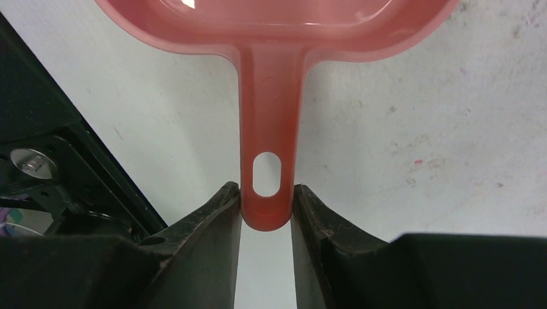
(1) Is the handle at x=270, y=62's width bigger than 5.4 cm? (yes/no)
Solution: no
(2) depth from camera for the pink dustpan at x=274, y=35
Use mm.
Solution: Maybe 128 mm.
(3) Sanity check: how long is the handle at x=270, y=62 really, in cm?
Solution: close to 8.4 cm
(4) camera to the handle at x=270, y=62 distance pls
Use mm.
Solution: 113 mm, roughly.
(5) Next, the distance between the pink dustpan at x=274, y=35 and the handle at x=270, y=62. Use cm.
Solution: I get 2.3 cm.
